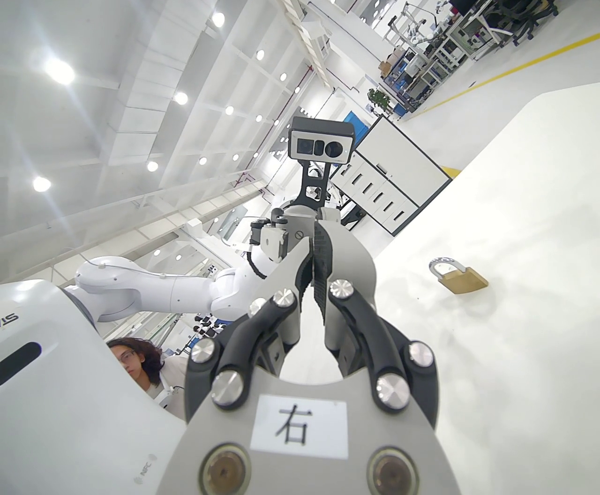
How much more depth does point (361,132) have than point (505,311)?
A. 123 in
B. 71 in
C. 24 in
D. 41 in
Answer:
B
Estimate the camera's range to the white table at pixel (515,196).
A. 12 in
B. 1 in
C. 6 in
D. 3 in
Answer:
A
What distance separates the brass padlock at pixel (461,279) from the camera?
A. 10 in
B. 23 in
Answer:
A
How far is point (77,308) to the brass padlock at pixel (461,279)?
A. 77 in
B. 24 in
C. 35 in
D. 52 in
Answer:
B
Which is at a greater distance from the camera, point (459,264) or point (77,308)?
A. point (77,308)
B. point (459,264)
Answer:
A
